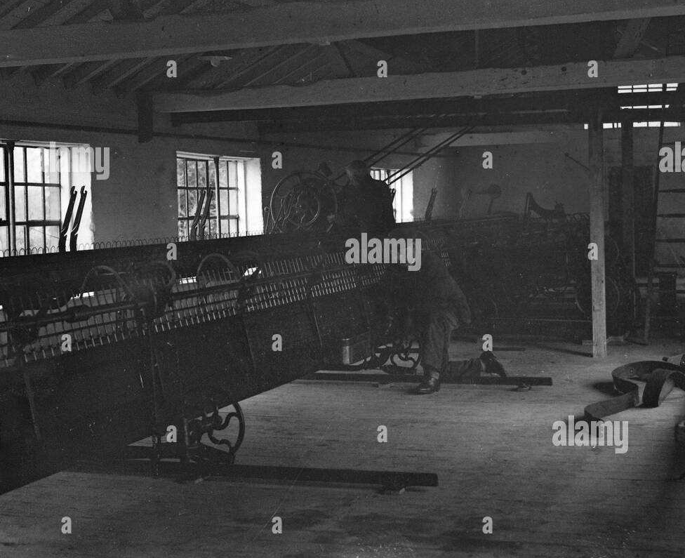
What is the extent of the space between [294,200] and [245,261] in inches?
63.4

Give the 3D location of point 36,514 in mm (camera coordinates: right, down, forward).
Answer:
(-1423, 1096, 4396)

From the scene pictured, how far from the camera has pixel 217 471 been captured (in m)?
4.73

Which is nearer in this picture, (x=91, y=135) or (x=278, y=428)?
(x=278, y=428)

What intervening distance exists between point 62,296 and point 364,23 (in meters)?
2.01

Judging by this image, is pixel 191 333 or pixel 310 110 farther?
pixel 310 110

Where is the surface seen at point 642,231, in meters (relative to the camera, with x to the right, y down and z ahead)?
(4.90, -0.78, 15.01)

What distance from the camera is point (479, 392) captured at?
703 cm

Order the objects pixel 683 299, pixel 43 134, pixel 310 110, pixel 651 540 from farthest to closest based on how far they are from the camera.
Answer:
pixel 683 299 → pixel 310 110 → pixel 43 134 → pixel 651 540

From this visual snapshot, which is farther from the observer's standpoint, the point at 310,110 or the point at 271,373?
the point at 310,110

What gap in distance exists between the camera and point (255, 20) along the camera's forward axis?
195 inches

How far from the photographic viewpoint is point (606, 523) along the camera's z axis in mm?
3990

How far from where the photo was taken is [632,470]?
4811 millimetres

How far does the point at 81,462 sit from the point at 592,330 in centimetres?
551

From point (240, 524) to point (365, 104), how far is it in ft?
18.1

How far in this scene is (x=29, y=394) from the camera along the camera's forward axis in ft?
11.4

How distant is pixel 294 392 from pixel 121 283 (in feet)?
10.4

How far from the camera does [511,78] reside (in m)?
7.10

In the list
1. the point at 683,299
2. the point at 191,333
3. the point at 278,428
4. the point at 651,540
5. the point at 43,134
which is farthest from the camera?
the point at 683,299

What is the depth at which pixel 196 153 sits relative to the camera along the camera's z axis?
32.6 feet

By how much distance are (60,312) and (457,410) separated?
3.38 meters

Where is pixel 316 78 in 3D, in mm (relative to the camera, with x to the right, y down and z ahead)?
(-304, -2328, 10866)

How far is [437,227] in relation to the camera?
961 cm
